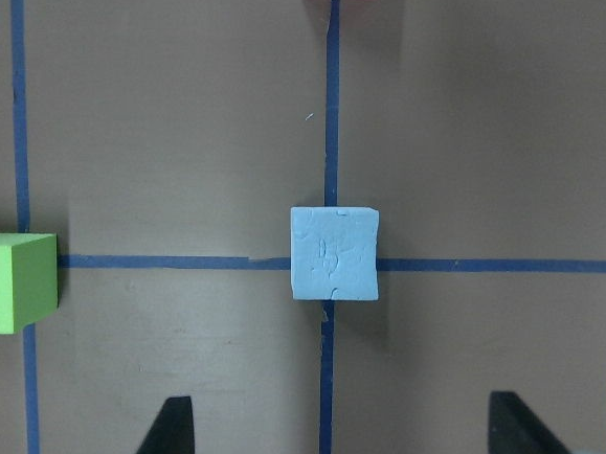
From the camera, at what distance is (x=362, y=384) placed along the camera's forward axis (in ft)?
1.29

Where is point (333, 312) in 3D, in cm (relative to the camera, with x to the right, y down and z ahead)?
(2.4, 6.8, 38.8)

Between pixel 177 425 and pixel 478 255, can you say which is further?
pixel 478 255

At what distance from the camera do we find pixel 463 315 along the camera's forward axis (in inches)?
15.28

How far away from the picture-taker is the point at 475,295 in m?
0.39

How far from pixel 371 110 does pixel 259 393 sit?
0.795 feet

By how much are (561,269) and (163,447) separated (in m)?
0.36

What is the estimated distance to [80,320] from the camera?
386 millimetres

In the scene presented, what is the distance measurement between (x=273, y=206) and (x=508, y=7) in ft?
0.76

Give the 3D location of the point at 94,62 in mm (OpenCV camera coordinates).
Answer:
(-158, -126, 369)

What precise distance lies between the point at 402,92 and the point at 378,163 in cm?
5.7

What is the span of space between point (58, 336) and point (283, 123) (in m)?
0.25

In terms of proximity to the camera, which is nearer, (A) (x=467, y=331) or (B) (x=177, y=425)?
(B) (x=177, y=425)

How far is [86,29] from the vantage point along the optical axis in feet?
1.20

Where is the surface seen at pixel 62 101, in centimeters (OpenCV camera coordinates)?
(-18.4, -9.6, 37.1)

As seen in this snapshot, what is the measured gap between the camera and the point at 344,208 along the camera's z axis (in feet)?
1.06

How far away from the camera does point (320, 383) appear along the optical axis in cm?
39.2

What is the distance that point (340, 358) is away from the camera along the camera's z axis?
0.39 metres

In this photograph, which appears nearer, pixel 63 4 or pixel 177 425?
pixel 177 425

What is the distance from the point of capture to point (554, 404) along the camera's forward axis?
15.52 inches

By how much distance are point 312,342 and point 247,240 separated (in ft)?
0.32
